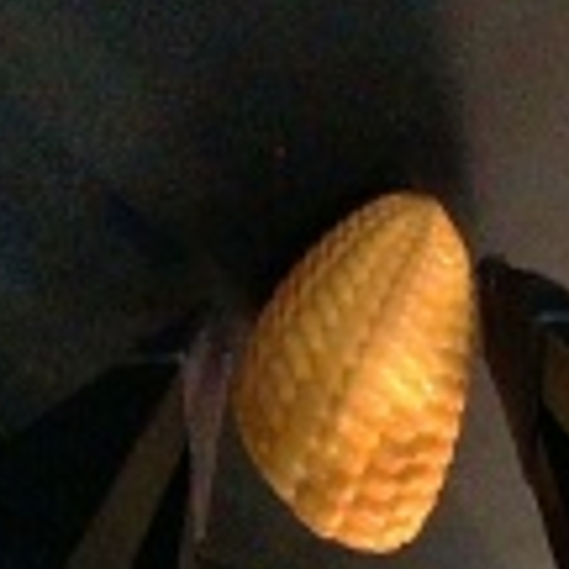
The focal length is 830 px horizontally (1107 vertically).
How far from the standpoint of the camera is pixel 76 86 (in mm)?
125

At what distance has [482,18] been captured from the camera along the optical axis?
0.12 metres

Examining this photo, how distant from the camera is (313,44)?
4.77 inches

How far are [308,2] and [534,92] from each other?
0.126ft

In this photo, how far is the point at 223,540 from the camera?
0.693ft

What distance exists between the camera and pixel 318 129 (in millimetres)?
131

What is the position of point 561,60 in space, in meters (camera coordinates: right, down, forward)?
(0.043, -0.026, 0.124)

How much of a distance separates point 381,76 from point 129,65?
38 millimetres

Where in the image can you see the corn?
[366, 376]

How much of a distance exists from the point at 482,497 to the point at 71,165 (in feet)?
0.40

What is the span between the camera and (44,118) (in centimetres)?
12.9

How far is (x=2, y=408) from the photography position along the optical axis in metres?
0.18

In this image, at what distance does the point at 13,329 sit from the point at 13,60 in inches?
1.97

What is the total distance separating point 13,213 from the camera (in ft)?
0.46

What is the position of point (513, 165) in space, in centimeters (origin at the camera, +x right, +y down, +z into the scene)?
(3.9, -1.5, 13.7)
